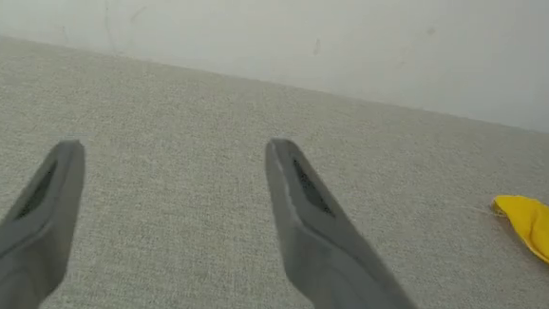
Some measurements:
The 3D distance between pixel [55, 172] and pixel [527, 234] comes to 11.4in.
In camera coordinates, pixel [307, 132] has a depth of 14.7in.
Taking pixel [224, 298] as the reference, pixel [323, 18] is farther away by 13.3in.
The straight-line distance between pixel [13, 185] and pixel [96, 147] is 2.3in.
